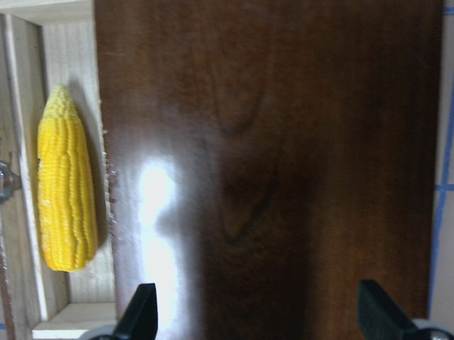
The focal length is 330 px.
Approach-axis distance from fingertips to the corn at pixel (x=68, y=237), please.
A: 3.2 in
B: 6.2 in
B
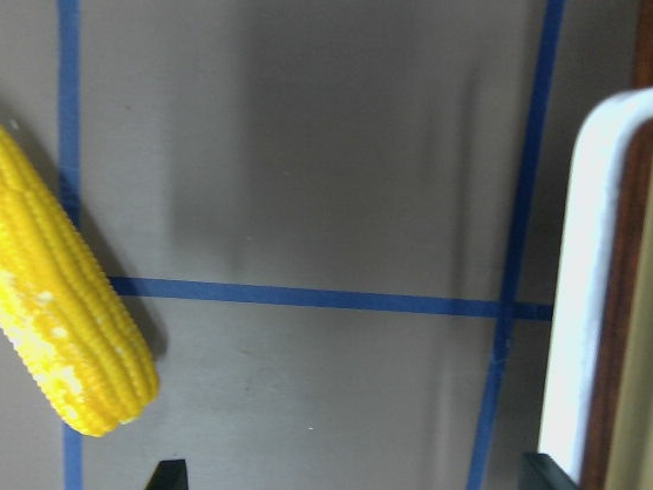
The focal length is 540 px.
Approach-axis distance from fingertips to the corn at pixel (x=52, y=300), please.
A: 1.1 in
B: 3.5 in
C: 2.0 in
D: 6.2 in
B
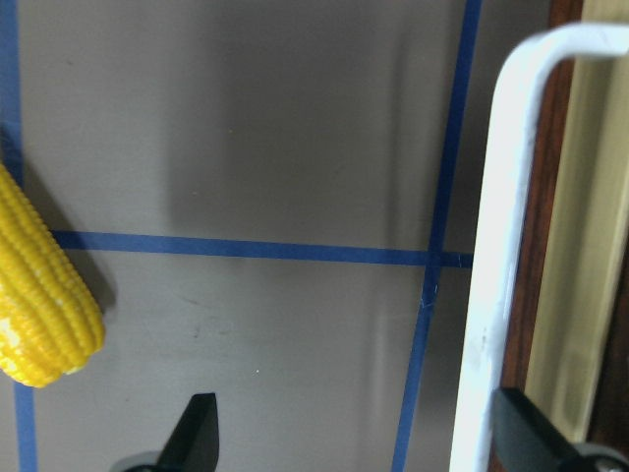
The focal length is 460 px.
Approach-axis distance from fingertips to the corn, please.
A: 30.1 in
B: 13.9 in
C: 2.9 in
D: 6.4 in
C
